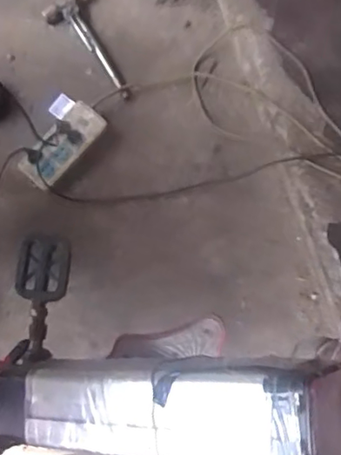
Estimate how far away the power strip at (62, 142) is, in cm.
121.0
